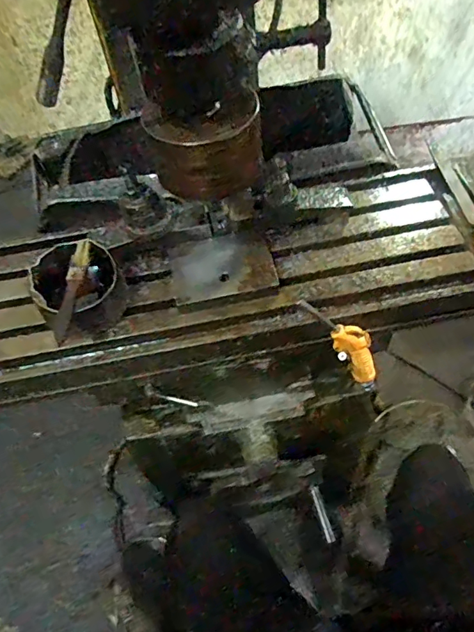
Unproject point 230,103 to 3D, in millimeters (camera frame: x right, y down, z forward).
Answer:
(-6, -221, 497)

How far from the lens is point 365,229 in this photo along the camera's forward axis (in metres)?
0.640

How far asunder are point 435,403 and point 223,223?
102.7cm

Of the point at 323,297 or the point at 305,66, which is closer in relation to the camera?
the point at 323,297

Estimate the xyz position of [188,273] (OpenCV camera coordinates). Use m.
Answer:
(-0.061, -0.054, 0.607)

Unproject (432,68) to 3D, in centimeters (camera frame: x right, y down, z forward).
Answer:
(72.8, -92.0, 175.2)

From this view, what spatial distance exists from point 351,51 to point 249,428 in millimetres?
1479

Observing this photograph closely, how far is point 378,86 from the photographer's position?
1.751 m

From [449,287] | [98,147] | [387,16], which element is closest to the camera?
[449,287]

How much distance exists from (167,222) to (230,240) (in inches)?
3.33

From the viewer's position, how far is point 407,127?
6.313 feet

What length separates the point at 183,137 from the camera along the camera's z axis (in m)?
0.513

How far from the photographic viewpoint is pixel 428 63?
1.737 meters

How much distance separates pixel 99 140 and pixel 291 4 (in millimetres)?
1026

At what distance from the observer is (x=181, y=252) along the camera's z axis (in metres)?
0.630

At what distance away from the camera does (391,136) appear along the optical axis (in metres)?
1.917

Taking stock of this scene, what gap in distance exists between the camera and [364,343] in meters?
0.577

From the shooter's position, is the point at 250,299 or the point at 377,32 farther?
the point at 377,32

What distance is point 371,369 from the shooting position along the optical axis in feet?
2.086

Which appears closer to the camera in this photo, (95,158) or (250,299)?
(250,299)

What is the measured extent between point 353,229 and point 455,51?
1.512 meters

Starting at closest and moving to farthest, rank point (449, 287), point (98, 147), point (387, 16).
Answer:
1. point (449, 287)
2. point (98, 147)
3. point (387, 16)

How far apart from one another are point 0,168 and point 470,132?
1830 millimetres
